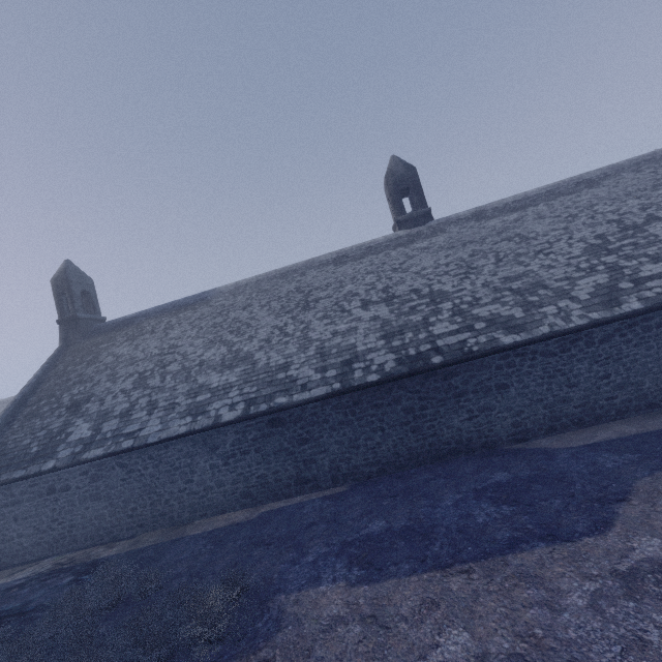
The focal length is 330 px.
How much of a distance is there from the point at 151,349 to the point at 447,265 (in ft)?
44.5

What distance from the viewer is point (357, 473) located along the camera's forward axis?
10289 mm

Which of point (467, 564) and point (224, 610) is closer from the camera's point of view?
point (467, 564)

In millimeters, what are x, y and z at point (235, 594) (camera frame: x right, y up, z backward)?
(-1816, -4996, -6281)

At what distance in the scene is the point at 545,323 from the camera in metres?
9.96

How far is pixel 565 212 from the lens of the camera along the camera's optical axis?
1426 cm

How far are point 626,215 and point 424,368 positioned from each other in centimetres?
1063

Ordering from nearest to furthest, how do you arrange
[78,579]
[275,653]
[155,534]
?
1. [275,653]
2. [78,579]
3. [155,534]

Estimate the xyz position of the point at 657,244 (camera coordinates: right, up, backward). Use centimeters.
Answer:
(1092, 289, -1108)

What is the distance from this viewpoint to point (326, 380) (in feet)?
35.3

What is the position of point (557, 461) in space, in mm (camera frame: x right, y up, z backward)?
(5553, -3215, -8133)

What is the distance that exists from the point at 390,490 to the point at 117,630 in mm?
6368

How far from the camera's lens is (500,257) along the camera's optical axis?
1323 centimetres

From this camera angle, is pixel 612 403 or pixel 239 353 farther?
pixel 239 353

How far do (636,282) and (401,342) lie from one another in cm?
729

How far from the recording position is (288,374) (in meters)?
11.4

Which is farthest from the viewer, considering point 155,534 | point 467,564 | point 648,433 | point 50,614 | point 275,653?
point 155,534

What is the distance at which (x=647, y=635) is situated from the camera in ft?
12.3

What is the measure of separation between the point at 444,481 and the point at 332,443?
11.2 ft

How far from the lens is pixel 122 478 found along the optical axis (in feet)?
36.7

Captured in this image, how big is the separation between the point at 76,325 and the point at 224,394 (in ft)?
39.4

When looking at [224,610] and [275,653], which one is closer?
[275,653]

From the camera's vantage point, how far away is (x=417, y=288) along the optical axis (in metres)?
13.1
